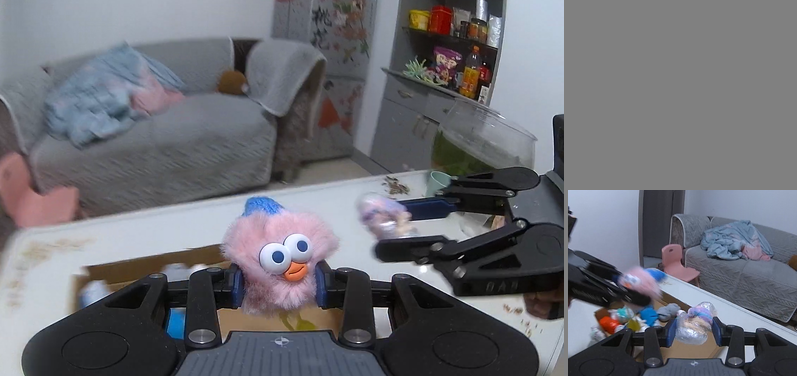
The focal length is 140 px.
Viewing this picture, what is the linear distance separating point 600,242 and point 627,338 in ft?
4.62

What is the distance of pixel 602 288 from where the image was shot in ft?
0.42

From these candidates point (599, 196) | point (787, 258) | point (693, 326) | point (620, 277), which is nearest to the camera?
point (693, 326)

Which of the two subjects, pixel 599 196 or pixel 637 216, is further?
pixel 637 216

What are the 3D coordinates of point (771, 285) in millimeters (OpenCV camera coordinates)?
(686, 15, 916)

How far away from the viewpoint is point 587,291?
11.2cm

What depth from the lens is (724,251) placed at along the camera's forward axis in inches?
46.62

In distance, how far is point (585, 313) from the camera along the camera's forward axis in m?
0.41

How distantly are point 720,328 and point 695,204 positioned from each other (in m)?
2.11

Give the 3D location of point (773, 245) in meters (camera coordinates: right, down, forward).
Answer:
(0.996, -0.427, 1.246)

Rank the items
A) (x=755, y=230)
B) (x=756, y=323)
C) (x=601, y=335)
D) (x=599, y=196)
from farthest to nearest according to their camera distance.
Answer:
1. (x=755, y=230)
2. (x=599, y=196)
3. (x=756, y=323)
4. (x=601, y=335)

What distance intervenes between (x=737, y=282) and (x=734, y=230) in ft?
2.02

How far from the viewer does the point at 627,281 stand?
0.18 m

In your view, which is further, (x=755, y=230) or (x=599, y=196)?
(x=755, y=230)

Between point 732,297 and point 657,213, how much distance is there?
5.802 ft

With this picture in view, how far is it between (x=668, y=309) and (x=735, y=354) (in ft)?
1.12

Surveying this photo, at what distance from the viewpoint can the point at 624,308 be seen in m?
0.38

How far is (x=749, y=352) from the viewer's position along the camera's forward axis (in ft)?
0.96

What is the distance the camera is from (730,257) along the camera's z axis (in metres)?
1.17

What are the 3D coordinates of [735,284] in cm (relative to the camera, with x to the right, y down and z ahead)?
(45.2, 0.9, 112.1)

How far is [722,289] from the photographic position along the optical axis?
122.4 cm

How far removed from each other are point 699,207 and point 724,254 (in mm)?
1081

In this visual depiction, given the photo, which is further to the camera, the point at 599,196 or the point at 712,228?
the point at 712,228
